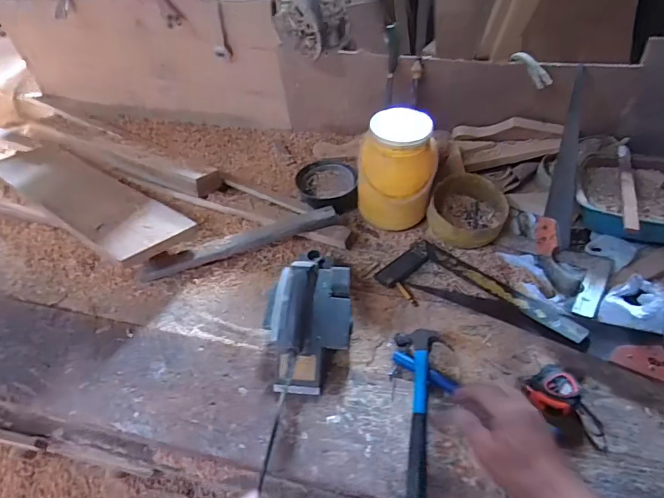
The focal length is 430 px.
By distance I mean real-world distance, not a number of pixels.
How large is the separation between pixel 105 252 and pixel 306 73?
61.9 cm

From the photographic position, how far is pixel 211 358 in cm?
77.3

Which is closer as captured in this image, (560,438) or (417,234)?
(560,438)

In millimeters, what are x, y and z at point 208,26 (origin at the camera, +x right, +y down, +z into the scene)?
(-299, -542, 1055)

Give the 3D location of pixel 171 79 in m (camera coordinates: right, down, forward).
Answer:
(-0.466, -0.492, 1.261)

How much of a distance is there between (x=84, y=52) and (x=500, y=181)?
1185 mm

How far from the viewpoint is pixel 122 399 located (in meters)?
0.731

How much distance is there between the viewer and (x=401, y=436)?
2.148ft

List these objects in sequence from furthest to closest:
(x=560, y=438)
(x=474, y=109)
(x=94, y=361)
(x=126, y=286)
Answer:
(x=474, y=109), (x=126, y=286), (x=94, y=361), (x=560, y=438)

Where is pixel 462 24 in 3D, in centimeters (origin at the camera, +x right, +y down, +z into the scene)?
(26.4, -45.4, 86.2)

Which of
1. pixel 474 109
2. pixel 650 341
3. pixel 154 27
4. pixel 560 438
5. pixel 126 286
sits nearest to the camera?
pixel 560 438

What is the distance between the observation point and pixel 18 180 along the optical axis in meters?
1.040

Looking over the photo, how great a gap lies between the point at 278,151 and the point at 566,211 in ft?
2.354

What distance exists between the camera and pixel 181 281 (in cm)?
90.2

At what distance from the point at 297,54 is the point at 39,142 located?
0.784 meters

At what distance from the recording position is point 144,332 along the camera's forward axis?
82.0 cm

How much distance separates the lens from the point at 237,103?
4.103 feet

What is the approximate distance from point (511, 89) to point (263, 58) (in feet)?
1.955

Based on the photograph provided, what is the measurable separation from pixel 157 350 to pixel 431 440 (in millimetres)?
501

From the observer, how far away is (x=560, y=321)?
0.739m

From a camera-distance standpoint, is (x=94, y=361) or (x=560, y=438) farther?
(x=94, y=361)

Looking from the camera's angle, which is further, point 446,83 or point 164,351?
point 446,83

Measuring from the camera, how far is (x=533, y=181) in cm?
97.8
